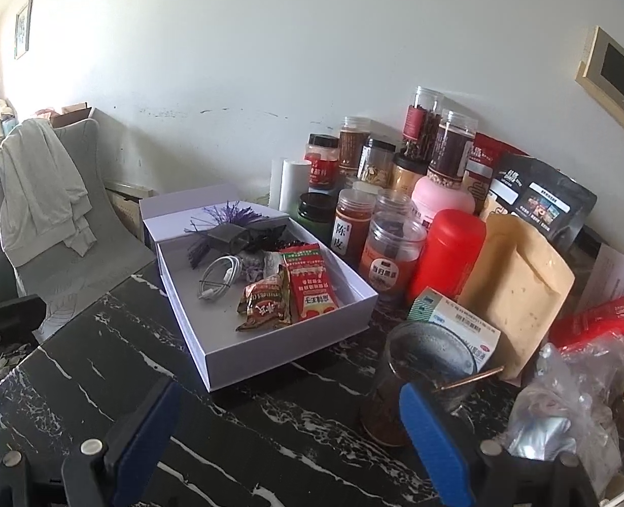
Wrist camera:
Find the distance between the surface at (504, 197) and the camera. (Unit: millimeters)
408

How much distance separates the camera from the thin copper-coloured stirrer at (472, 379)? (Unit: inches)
8.6

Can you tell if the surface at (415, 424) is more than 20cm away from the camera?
no

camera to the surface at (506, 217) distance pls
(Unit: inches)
12.9

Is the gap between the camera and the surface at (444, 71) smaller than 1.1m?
yes

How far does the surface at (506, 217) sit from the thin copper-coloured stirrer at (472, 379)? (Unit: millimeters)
211

